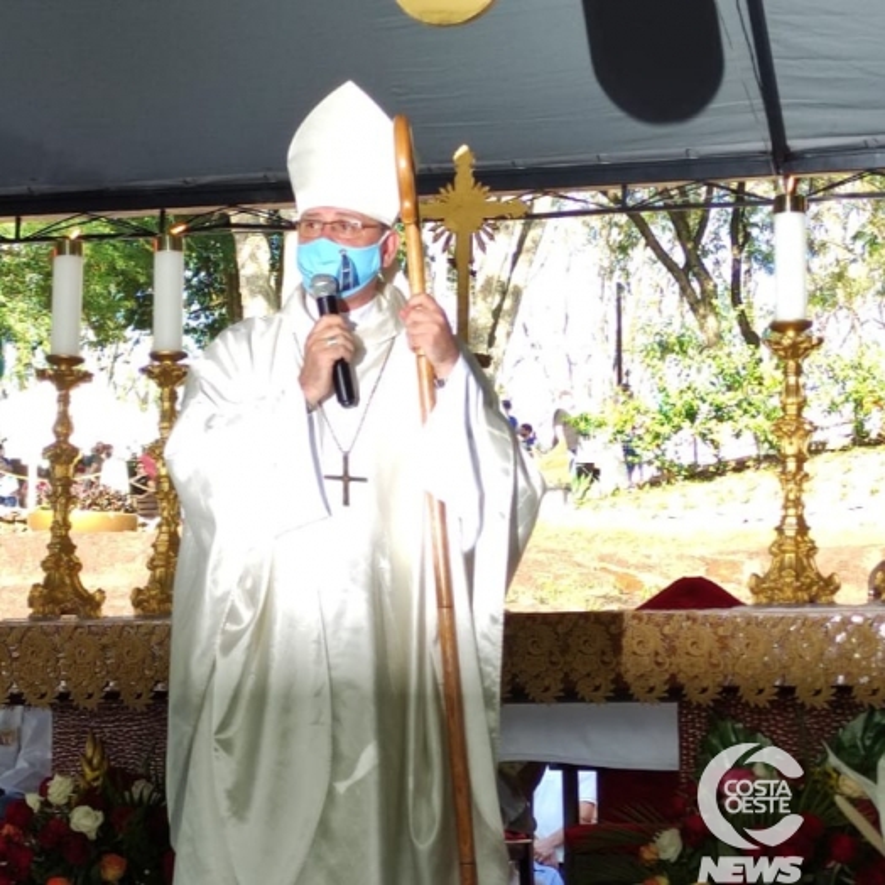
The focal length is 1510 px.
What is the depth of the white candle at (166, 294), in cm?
456.2
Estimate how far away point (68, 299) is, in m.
4.609
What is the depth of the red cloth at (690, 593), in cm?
423.8
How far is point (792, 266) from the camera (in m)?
4.449
